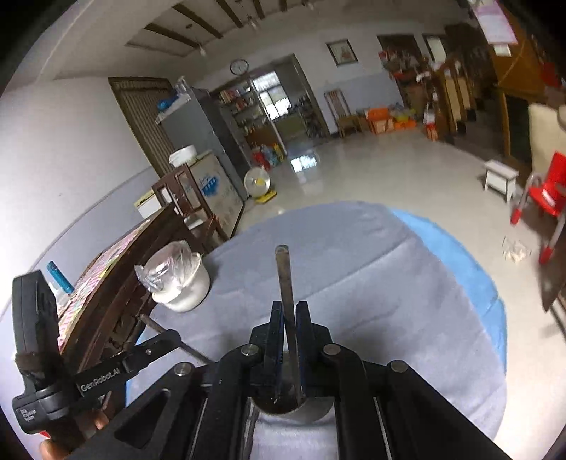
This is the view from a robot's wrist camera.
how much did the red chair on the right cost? i can't tell the chair's price from a photo.
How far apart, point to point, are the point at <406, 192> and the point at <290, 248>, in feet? 4.9 feet
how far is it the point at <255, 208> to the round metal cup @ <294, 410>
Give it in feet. 8.3 feet
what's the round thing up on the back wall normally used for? it looks like a clock, which is used for telling the time.
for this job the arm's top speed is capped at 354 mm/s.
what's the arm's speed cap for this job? the arm's speed is capped at 354 mm/s.
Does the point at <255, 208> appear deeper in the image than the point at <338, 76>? no
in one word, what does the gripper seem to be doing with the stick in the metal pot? stirring
